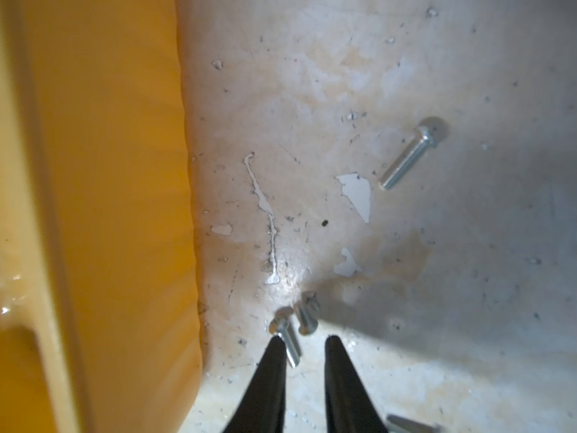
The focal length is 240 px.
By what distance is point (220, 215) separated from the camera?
0.112 meters

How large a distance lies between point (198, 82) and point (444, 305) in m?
0.133

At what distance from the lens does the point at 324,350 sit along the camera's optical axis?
0.114 m

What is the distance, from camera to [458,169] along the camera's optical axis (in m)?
0.088

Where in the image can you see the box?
(110, 188)

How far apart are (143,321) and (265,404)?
4.9 cm

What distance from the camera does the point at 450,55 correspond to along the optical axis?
0.082 metres

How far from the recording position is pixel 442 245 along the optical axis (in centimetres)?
9.4

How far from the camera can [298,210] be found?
104 millimetres

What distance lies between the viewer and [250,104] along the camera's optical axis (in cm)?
9.9

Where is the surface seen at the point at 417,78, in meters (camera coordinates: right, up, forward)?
(0.046, 0.046, 0.085)

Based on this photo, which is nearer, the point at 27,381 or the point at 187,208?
the point at 187,208

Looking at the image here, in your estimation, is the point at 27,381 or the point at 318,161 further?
the point at 27,381

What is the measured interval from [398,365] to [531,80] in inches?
4.38

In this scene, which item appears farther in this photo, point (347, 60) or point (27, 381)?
point (27, 381)

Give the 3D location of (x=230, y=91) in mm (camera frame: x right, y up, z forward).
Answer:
(-24, 48, 100)

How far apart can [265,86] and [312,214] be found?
0.170 feet

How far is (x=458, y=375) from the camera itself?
0.335 ft
